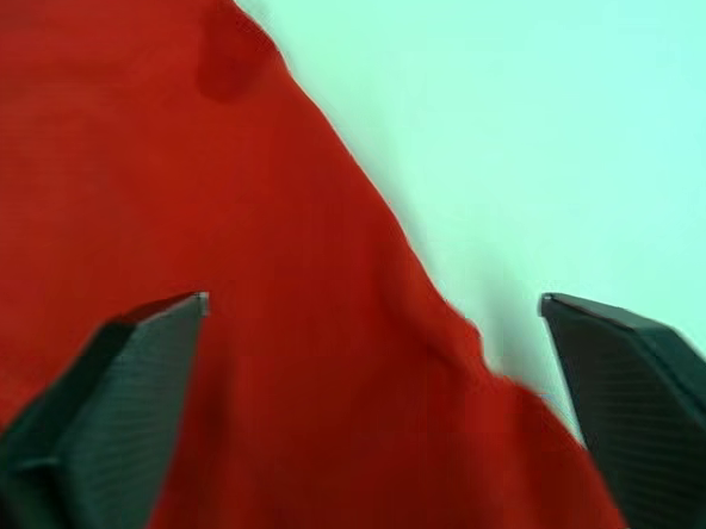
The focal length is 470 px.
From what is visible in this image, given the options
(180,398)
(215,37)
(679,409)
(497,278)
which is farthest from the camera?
(215,37)

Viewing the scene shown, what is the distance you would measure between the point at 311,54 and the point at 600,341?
152 millimetres

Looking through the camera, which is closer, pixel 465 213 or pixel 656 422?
pixel 656 422

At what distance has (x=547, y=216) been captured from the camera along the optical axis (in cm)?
13.5

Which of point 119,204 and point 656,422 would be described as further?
point 119,204

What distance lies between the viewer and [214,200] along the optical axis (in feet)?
0.529

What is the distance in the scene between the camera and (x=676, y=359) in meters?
0.065

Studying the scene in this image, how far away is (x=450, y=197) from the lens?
144mm

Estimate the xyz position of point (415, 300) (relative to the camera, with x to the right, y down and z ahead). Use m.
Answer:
(0.017, 0.010, 0.129)

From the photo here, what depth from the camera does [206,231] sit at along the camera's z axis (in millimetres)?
157

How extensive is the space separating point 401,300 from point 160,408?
71 mm

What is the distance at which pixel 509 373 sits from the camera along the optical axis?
0.115 meters

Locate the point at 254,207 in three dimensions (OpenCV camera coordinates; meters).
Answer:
(-0.033, -0.019, 0.156)

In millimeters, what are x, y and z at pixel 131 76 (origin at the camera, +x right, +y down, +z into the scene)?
(-90, -76, 187)

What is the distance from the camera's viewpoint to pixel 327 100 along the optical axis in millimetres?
171

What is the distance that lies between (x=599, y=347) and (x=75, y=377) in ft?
0.268

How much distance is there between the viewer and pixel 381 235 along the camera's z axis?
14.0 centimetres

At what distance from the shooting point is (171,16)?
191mm

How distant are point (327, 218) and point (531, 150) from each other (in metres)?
0.067

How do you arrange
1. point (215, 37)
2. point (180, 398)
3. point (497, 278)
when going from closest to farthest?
point (180, 398) → point (497, 278) → point (215, 37)

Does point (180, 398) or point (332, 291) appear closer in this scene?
point (180, 398)

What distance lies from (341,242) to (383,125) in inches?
1.84

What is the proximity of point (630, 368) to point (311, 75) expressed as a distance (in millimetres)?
150
